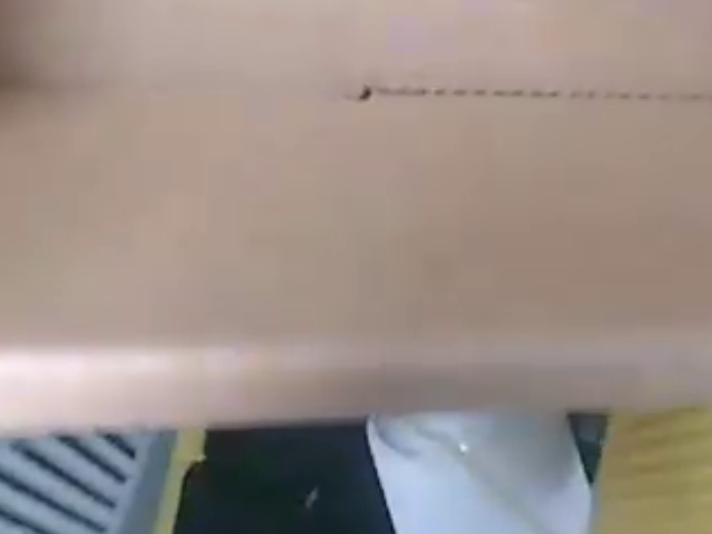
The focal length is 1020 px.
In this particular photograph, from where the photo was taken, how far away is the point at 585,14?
0.371ft

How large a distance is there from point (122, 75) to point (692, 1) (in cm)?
6.4

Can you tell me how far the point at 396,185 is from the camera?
8.9cm

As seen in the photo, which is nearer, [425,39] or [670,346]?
[670,346]

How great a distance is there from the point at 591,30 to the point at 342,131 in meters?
0.034

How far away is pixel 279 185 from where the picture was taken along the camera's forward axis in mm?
87

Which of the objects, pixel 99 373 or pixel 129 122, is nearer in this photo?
pixel 99 373

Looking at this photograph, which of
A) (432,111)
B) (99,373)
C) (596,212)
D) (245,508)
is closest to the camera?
(99,373)

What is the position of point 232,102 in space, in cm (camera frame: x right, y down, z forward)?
(-1.3, -1.8, 10.7)

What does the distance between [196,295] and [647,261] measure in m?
0.034

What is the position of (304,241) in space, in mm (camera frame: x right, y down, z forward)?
(-4, -2, 77)

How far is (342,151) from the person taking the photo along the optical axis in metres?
0.096

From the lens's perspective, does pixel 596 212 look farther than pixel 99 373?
Yes

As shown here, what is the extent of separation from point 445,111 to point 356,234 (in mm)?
35

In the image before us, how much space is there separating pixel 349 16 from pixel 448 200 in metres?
0.032

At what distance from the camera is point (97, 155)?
89 mm

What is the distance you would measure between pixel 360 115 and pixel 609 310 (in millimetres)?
42

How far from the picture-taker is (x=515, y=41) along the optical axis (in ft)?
0.371

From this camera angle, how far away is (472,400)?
6.6cm

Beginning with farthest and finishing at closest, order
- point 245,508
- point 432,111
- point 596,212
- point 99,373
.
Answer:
point 245,508
point 432,111
point 596,212
point 99,373

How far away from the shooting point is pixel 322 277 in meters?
0.072

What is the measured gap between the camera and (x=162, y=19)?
10.6cm

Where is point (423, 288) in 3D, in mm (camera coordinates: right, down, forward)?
(5, 1, 72)
